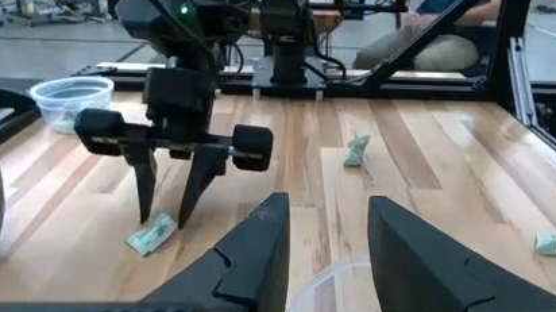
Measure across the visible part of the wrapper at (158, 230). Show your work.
Physical size ≈ 4.5 cm
Opposite edges: (134, 249), (173, 220)
Size in pixels = √((173 − 134)² + (249 − 220)²) = 49 px
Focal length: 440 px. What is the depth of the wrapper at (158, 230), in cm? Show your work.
Distance from the camera = focal length × physical size ÷ size in pixels = 440 × 4.5 ÷ 49 = 40.4 cm
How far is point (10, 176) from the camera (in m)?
0.481
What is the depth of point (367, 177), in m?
0.503
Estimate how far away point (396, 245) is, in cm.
8.3
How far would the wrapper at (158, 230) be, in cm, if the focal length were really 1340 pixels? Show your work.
Distance from the camera = focal length × physical size ÷ size in pixels = 1340 × 4.5 ÷ 49 = 123.1 cm
